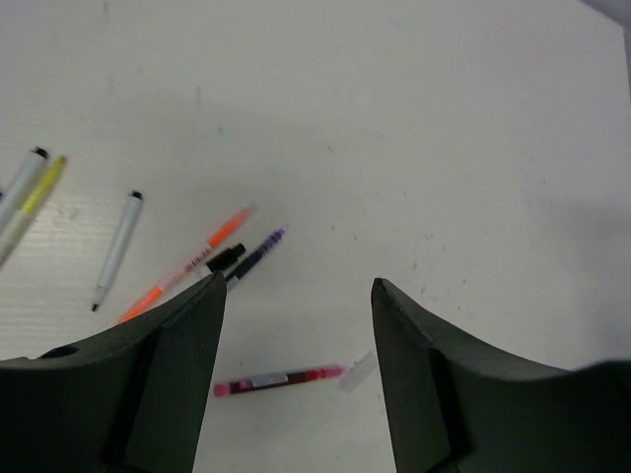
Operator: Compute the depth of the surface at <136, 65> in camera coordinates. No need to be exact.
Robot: 30cm.
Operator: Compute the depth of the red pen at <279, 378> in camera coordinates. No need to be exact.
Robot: 32cm.
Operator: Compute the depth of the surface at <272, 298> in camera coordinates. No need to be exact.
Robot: 33cm.
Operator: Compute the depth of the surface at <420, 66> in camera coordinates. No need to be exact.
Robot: 44cm.
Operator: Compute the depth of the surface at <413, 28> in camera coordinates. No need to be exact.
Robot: 44cm.
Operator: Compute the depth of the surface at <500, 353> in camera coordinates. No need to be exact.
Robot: 8cm.
